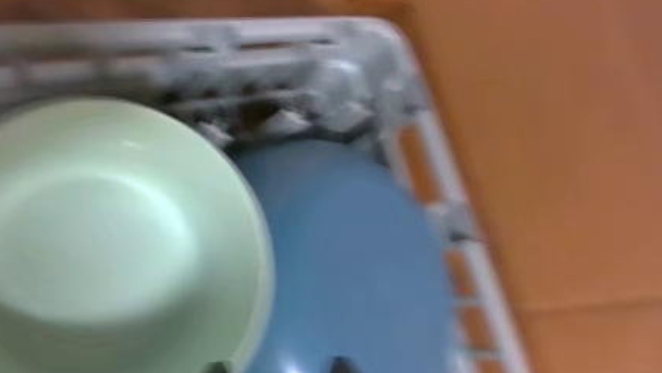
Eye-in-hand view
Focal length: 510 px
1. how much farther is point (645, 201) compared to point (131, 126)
about 8.6 inches
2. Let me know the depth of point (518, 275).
about 20.4 inches
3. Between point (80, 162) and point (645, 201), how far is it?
about 16.7 inches
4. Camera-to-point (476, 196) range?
about 21.1 inches
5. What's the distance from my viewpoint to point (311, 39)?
about 12.8 inches
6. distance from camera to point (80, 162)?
about 8.5 inches
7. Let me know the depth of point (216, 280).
about 9.0 inches
